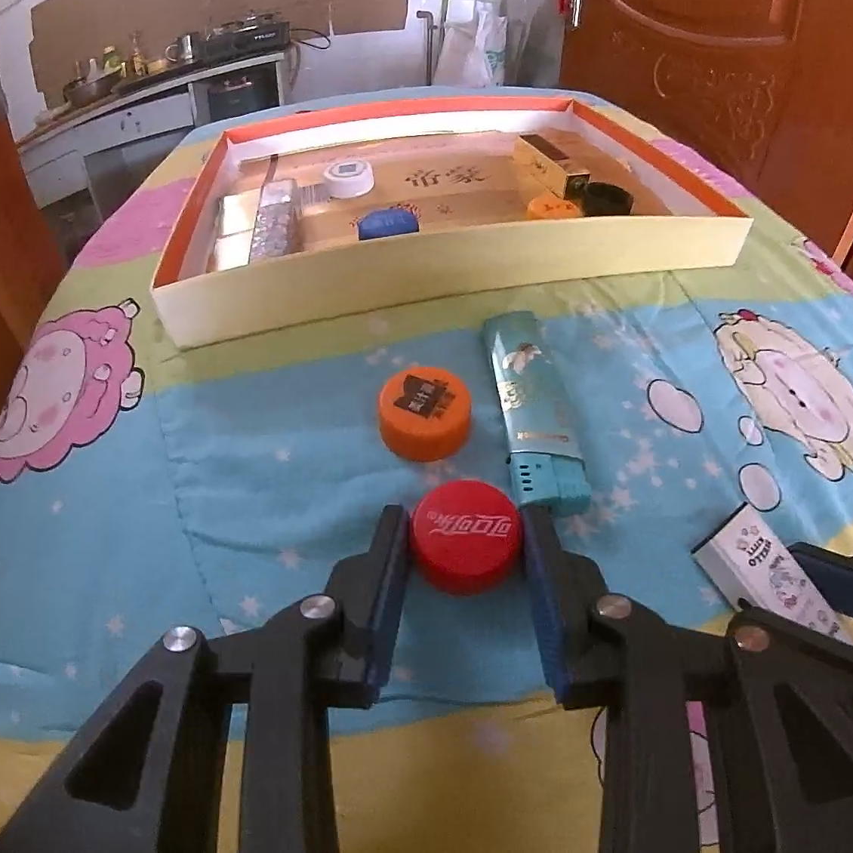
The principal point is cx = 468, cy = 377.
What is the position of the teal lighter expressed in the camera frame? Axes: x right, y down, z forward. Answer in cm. [2.1, 0.4, 14.9]
